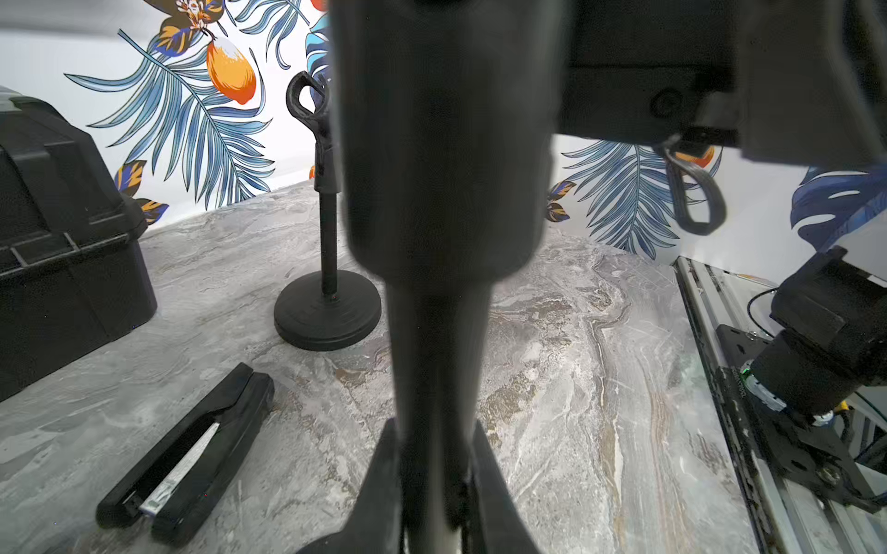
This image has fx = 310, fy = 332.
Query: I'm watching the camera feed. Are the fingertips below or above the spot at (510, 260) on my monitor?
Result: below
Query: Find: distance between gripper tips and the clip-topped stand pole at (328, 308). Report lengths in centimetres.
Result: 26.8
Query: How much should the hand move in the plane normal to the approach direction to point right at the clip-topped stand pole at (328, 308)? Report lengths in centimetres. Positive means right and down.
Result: [-11.8, 10.6]
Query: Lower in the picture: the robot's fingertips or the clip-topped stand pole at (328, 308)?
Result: the robot's fingertips
